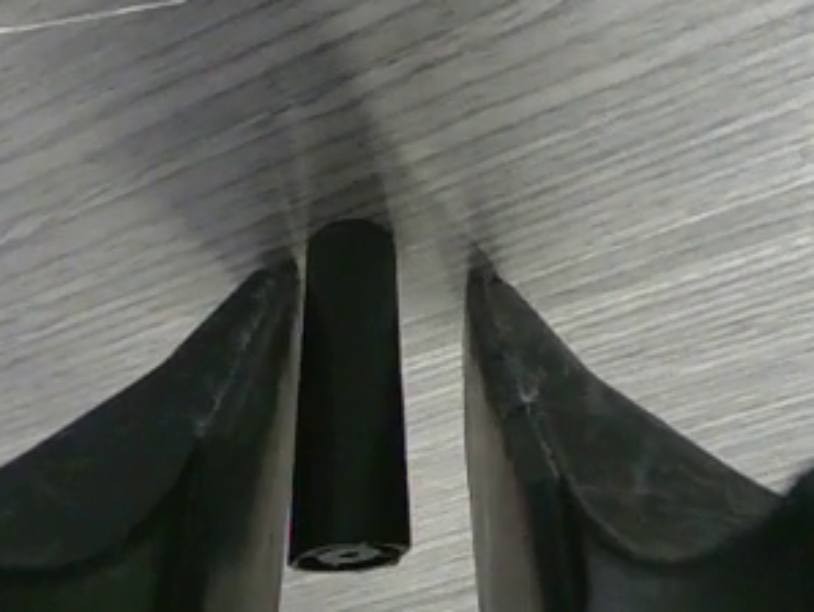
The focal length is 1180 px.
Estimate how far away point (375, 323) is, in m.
0.134
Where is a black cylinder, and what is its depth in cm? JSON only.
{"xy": [351, 501], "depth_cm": 12.0}
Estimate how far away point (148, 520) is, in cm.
7.1
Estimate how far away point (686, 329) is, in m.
0.156
